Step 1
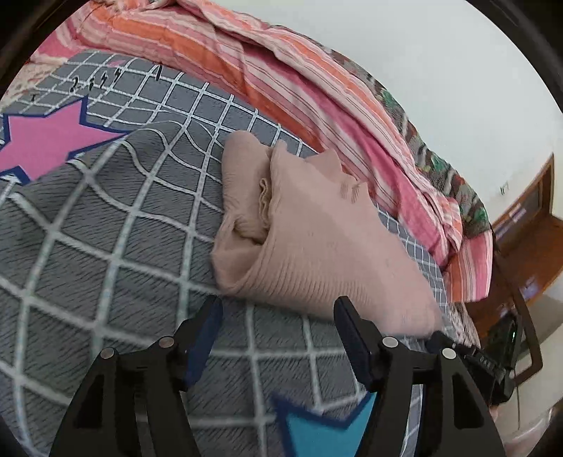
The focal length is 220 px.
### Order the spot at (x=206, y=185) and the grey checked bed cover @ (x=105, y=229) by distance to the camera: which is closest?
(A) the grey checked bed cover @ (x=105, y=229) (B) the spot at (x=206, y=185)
A

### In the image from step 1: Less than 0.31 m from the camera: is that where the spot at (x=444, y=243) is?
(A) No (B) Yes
A

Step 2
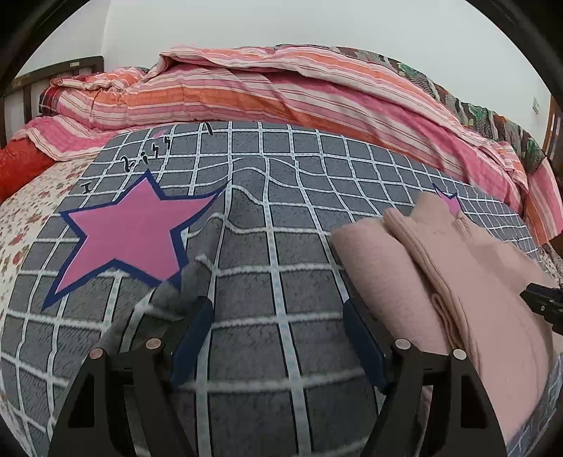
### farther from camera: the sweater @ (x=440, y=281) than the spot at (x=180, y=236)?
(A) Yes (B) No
B

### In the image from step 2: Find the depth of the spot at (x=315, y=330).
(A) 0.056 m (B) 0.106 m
B

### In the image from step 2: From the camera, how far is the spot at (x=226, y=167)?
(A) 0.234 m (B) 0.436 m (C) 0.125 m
A

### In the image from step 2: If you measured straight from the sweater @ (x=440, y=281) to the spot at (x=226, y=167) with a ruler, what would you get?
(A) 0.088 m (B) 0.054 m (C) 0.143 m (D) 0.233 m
D

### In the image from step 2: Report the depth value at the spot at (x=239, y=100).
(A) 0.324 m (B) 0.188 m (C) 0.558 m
A

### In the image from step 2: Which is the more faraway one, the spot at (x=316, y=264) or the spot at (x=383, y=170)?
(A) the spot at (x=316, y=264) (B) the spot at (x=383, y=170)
B

